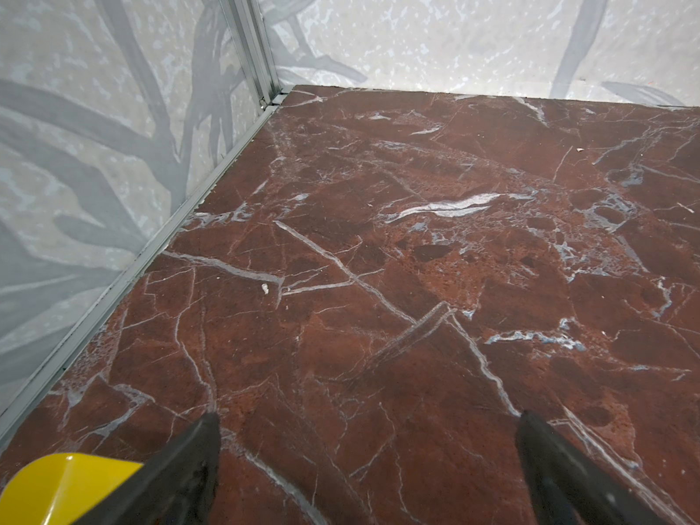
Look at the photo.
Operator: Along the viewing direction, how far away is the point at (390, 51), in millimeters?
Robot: 371 mm, roughly.
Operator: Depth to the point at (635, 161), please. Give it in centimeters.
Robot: The point at (635, 161) sits about 24.5 cm away.
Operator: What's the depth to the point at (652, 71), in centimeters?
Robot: It's about 30.1 cm away.
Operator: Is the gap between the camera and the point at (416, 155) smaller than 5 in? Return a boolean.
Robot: false
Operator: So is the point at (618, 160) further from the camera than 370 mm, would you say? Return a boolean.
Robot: false
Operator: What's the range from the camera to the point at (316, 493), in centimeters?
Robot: Depth: 14.0 cm.
